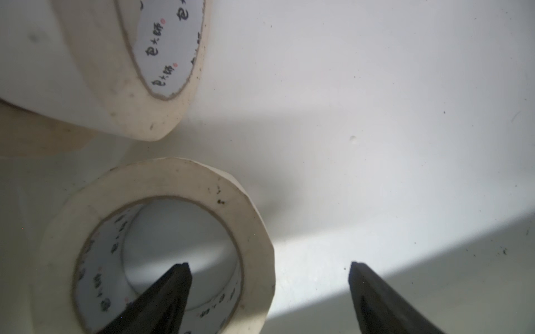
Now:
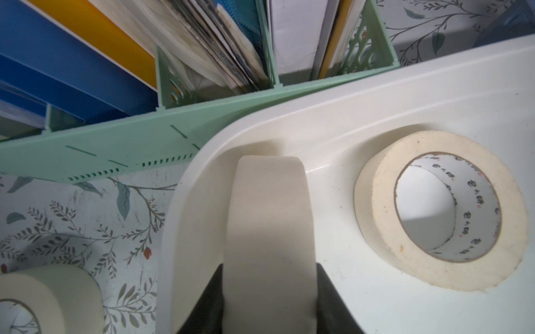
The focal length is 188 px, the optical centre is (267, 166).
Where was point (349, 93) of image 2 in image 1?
out of view
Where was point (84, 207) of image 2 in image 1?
out of view
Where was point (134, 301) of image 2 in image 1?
out of view
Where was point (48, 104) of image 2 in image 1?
out of view
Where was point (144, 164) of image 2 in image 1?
out of view
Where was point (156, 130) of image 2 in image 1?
out of view
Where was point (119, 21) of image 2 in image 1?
out of view
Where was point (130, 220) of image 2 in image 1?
out of view
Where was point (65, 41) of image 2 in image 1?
out of view
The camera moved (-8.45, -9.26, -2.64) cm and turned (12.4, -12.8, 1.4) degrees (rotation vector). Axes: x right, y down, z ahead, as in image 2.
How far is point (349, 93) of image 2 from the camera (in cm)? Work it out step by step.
Match in image 1: out of view, so can't triangulate
Estimated depth ≈ 11.6 cm
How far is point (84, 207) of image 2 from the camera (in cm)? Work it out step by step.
Match in image 1: out of view, so can't triangulate
Estimated depth ≈ 20.5 cm
